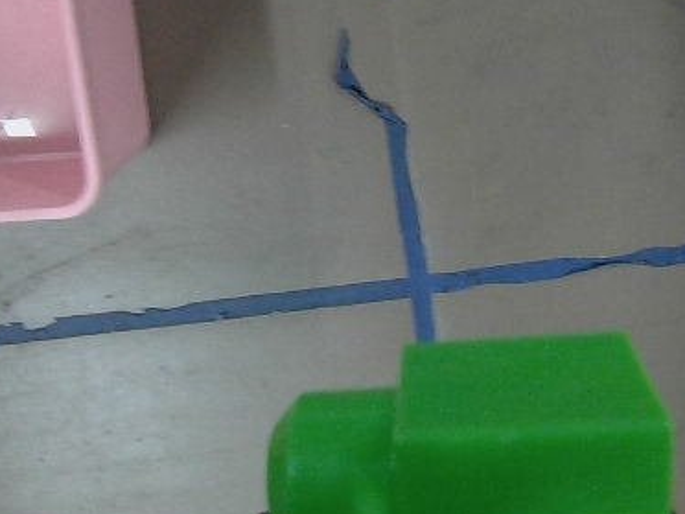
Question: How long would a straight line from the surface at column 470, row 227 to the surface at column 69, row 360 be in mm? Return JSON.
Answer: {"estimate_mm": 203}

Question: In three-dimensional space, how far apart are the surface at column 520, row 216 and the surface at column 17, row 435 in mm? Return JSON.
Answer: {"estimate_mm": 268}

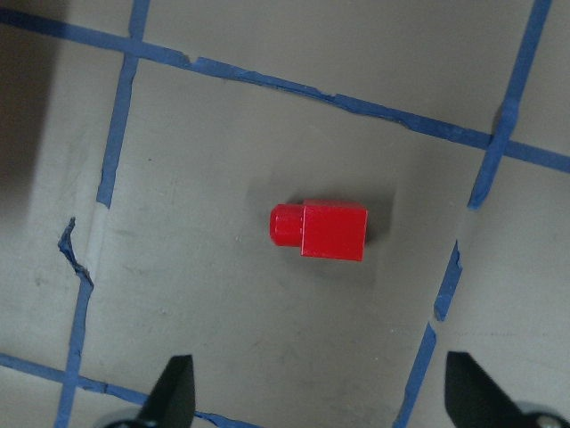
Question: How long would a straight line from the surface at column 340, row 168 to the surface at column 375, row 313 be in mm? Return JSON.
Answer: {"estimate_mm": 102}

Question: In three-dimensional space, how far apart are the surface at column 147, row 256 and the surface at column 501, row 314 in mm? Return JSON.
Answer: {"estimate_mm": 244}

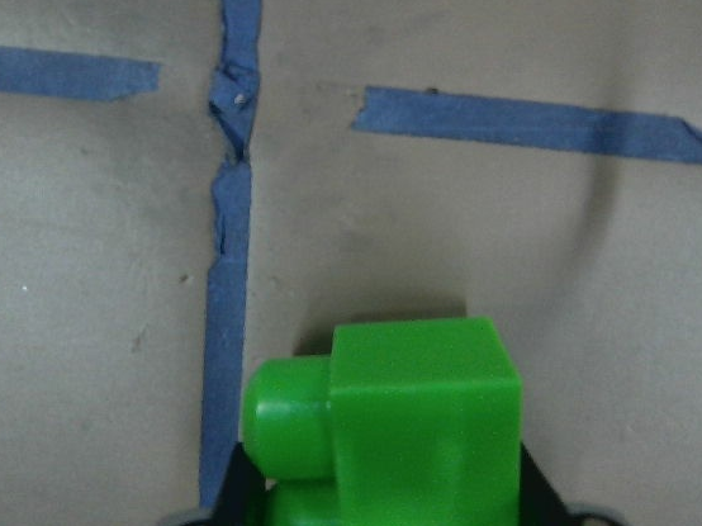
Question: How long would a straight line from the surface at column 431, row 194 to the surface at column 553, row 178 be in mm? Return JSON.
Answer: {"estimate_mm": 29}

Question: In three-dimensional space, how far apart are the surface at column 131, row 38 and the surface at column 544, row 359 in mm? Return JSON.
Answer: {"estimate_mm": 127}

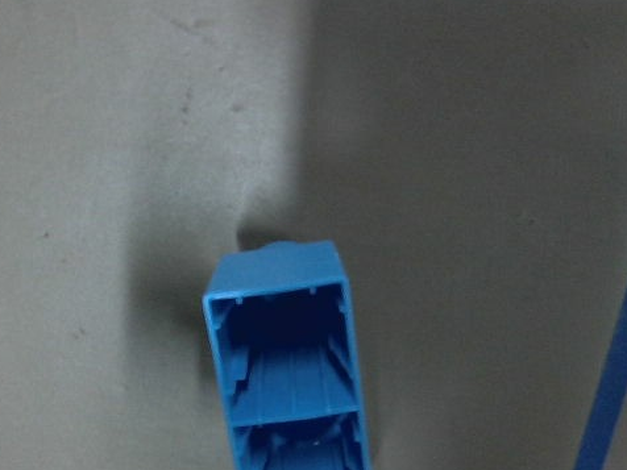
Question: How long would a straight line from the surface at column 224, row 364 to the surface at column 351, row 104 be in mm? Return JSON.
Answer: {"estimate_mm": 81}

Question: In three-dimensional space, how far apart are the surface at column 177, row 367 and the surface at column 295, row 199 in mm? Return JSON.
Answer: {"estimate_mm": 67}

